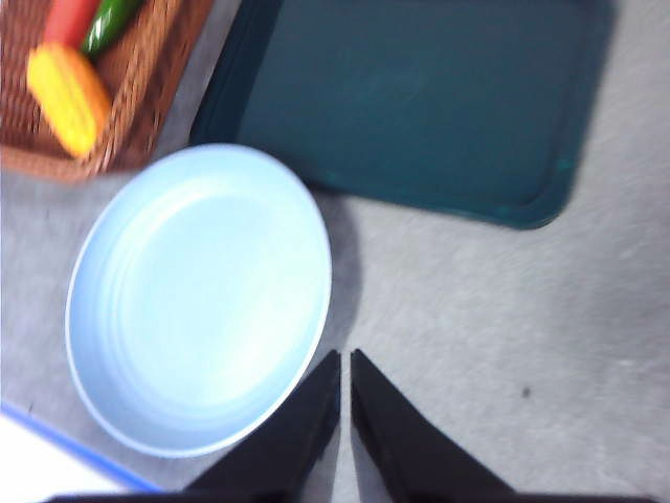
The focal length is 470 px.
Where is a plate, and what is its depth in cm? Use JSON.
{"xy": [200, 298], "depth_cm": 32.5}
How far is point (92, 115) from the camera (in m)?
0.338
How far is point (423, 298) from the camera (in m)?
0.273
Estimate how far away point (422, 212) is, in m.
0.287
